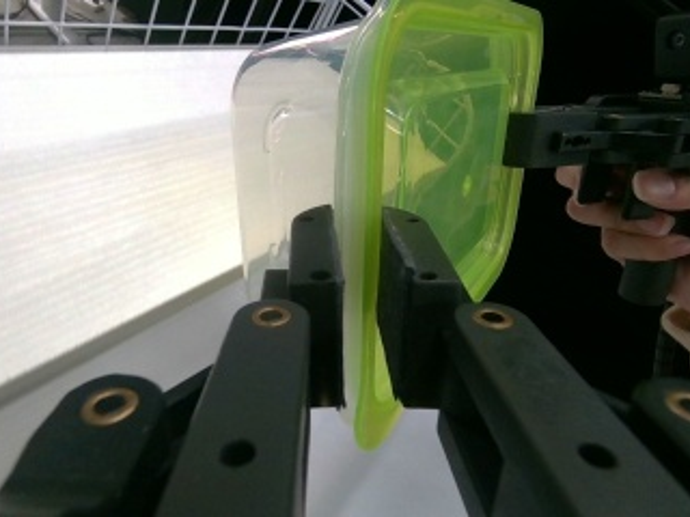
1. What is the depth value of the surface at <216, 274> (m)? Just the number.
0.423
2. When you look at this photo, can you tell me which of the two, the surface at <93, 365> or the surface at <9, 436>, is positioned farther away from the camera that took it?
surface at <93, 365>
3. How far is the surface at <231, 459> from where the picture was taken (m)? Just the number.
0.053
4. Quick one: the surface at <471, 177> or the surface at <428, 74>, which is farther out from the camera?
surface at <471, 177>
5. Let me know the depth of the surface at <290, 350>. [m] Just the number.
0.068
